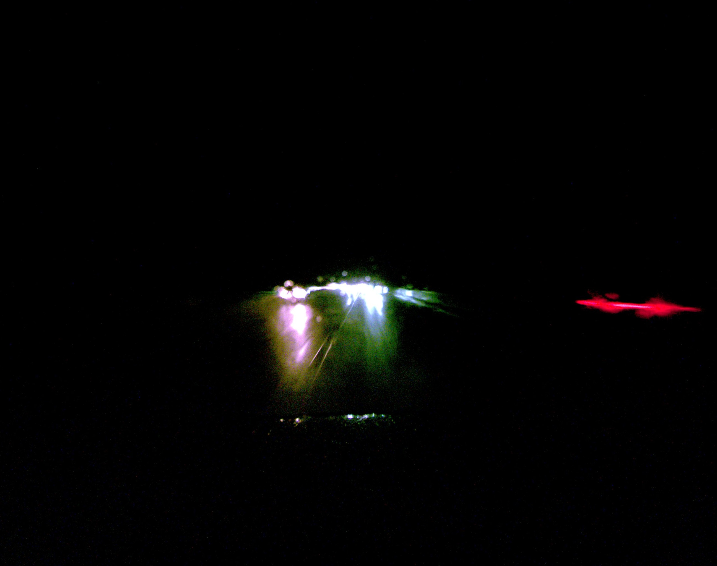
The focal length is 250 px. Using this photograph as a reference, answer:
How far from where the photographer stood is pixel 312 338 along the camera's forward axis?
25.8 ft

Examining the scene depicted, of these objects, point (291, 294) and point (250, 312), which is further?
point (291, 294)

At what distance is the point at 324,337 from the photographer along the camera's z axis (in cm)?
785

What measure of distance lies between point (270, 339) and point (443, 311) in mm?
8477

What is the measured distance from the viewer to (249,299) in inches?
1029

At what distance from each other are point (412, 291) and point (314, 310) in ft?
31.7

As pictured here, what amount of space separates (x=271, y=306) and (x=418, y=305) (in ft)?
36.5

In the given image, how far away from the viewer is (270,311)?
1638 centimetres

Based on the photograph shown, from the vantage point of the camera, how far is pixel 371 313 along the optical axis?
43.8ft

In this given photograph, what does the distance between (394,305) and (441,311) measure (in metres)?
5.03

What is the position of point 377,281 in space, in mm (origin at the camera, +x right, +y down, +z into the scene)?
(257, -61, 3752)

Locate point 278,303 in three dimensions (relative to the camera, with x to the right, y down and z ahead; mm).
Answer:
(-7579, 1640, 23384)

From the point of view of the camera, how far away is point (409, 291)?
23221 millimetres

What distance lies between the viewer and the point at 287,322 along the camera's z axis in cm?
1143

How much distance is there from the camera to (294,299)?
23.6m

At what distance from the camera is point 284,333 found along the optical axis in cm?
866

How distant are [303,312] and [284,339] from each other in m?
7.20

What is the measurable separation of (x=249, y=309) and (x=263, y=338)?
11.6 meters

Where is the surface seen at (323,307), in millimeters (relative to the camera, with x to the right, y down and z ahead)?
(-2592, 1541, 17792)
